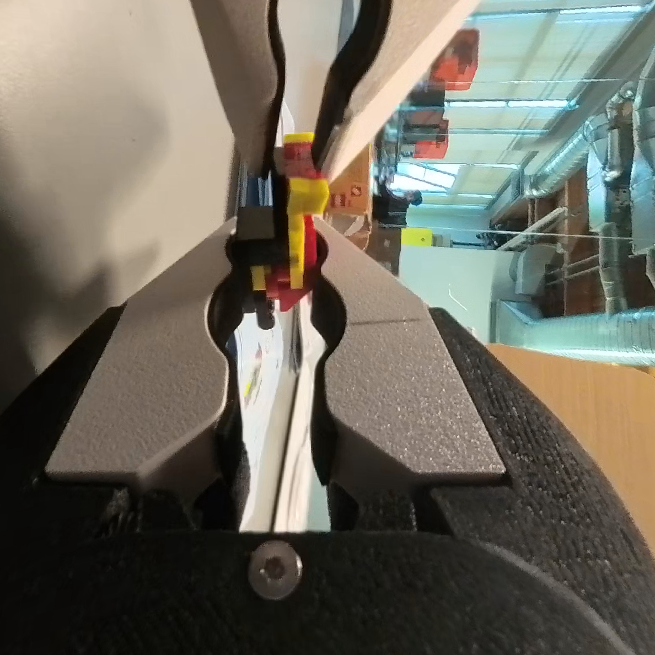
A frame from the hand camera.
Which object has the greater depth, the spot at pixel (498, 71) or the spot at pixel (16, 509)?
Answer:
spot at pixel (498, 71)
5 centimeters — is the spot at pixel (36, 64) closer than that to the camera? Reply YES or NO.
Answer:
NO
Which is at a greater distance from the camera, the lego model at (294, 219) or the spot at pixel (640, 237)?
Answer:
spot at pixel (640, 237)
